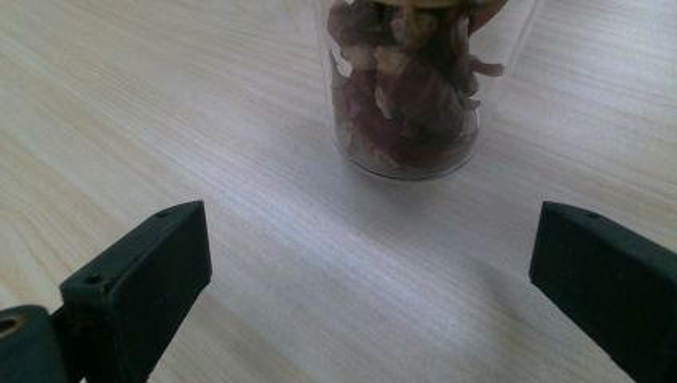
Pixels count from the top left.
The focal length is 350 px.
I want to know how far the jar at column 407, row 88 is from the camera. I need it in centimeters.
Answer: 9.9 centimeters.
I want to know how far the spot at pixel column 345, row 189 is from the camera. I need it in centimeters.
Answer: 13.5 centimeters.
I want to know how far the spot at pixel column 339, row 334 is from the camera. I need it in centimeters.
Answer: 10.8 centimeters.
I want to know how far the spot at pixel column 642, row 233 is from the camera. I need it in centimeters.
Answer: 11.7 centimeters.
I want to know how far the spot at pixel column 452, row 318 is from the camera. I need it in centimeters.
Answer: 10.8 centimeters.
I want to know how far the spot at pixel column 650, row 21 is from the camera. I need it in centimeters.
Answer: 17.1 centimeters.
